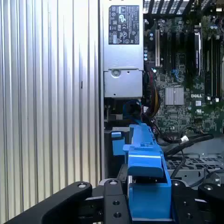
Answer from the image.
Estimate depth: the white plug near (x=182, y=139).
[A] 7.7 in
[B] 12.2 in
B

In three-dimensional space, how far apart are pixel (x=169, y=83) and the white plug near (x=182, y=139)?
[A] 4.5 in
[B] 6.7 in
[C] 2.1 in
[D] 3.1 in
B

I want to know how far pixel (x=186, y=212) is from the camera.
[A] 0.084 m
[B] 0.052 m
A

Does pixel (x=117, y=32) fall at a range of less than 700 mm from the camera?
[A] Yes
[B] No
A

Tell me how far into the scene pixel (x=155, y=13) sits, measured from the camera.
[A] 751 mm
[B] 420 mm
B

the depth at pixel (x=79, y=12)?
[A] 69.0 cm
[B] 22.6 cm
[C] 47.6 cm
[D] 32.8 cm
C

